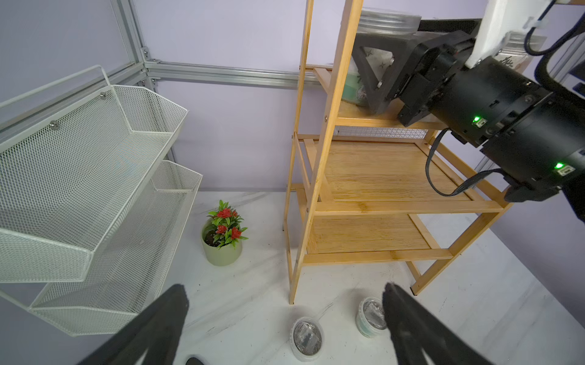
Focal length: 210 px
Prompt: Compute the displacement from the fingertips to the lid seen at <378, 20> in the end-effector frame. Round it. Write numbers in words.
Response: right: nine centimetres; up: thirteen centimetres; forward: eighteen centimetres

